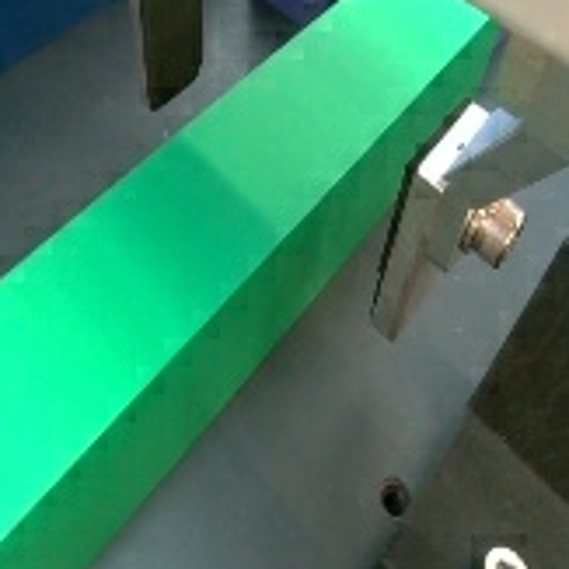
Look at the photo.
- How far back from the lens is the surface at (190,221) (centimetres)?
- About 12.4 cm
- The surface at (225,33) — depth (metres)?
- About 0.221 m
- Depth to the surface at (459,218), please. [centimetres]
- About 11.3 cm
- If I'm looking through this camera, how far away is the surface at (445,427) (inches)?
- About 5.9 in
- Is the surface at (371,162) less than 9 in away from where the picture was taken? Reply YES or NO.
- YES
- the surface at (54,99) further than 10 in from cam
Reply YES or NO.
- NO
